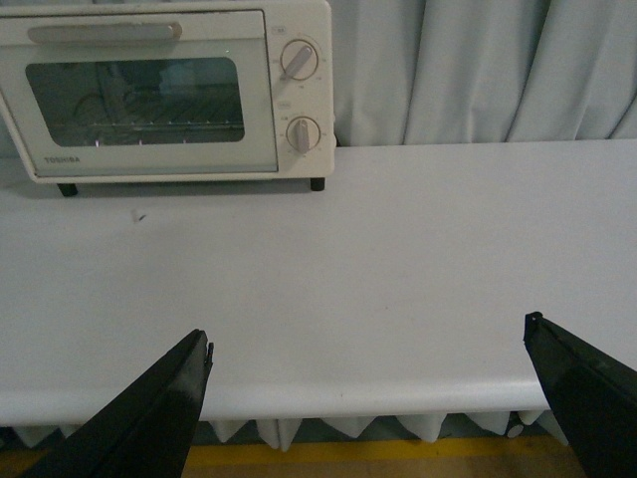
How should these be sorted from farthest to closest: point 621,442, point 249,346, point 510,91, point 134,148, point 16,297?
point 510,91 > point 134,148 > point 16,297 > point 249,346 > point 621,442

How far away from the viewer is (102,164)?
19.10 inches

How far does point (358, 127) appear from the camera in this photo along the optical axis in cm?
58.6

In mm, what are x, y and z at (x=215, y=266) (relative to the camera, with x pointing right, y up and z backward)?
(-106, -23, -406)

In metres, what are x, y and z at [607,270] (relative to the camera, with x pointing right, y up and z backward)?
(0.286, -0.026, -0.389)

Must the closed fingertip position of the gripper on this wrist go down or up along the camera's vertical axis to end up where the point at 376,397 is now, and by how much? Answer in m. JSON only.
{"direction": "down", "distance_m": 0.087}

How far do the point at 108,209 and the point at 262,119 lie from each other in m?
0.230

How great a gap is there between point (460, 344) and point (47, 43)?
483 millimetres

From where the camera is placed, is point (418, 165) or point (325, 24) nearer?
point (325, 24)

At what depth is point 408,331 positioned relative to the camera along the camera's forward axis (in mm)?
324

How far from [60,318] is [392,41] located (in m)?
0.500

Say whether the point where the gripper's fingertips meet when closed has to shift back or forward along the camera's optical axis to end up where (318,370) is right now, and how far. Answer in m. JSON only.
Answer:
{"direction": "forward", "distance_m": 0.193}

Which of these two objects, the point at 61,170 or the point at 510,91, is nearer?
the point at 61,170

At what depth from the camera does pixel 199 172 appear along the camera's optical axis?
48.8cm

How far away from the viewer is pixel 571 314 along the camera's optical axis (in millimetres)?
338

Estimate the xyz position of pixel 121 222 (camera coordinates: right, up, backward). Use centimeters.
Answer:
(-23.7, 2.6, -47.4)

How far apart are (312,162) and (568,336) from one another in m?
0.421

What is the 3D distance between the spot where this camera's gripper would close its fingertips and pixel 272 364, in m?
0.213

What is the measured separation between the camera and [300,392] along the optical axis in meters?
0.281

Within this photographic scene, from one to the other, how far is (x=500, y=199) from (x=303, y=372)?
387mm

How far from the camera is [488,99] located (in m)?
0.582

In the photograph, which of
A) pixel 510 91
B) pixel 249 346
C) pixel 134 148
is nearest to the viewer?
pixel 249 346

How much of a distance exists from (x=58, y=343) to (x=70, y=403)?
0.065 metres

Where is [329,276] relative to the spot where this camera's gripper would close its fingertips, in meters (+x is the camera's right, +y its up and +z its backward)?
(0.003, -0.009, -0.289)

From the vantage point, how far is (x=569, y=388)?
84 millimetres

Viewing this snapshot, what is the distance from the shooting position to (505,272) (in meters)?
0.390

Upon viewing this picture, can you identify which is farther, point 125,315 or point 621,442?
point 125,315
